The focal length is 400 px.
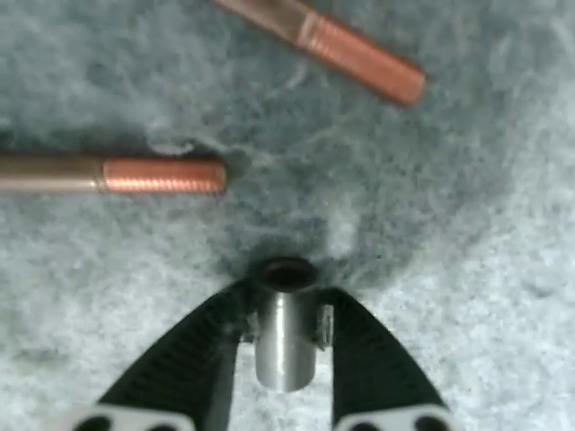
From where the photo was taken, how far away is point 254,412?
0.155 metres

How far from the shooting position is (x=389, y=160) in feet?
0.371

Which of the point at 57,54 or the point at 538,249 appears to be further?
the point at 538,249

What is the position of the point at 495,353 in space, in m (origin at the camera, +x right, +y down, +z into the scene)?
(0.068, 0.048, 0.141)

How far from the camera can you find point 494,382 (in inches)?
5.76

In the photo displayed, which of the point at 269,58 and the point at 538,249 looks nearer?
the point at 269,58

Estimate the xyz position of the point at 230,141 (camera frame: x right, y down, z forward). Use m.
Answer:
(-0.018, -0.020, 0.111)

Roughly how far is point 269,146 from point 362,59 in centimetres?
3.3

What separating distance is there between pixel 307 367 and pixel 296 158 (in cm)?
6.1

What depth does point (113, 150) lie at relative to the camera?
11.1cm

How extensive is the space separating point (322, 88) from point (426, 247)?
57 mm

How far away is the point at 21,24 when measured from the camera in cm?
9.9

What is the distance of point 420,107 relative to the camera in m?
0.107

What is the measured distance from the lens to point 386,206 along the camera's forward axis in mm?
119

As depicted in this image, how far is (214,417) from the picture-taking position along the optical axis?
0.278 feet

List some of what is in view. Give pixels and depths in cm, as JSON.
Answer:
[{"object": "metal sleeve", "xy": [285, 333], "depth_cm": 11.1}, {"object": "copper bolt", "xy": [161, 176], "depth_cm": 10.7}]

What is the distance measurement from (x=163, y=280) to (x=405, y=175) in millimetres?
81
